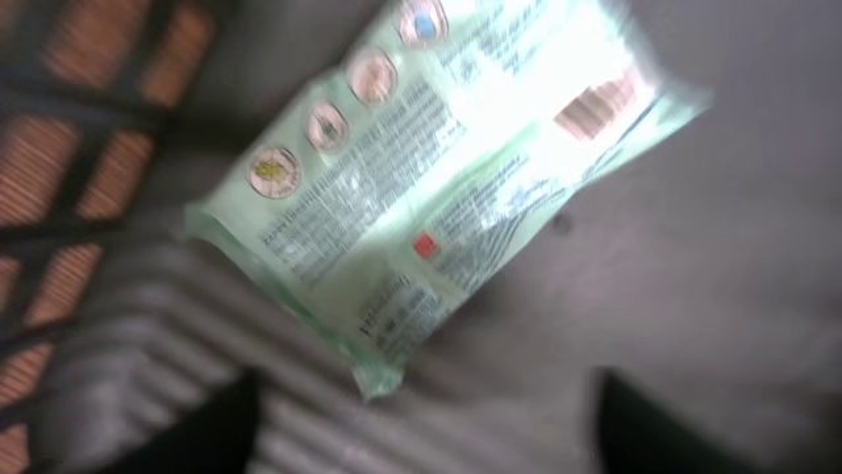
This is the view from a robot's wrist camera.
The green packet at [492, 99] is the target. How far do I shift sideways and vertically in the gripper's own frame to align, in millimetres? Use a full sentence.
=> The in-plane displacement from the gripper axis to the green packet at [492, 99] amounts to 21 mm right and 54 mm up.
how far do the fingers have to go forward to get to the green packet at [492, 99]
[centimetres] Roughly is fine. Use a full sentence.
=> The along-axis distance from the fingertips to the green packet at [492, 99] works out to 6 cm.
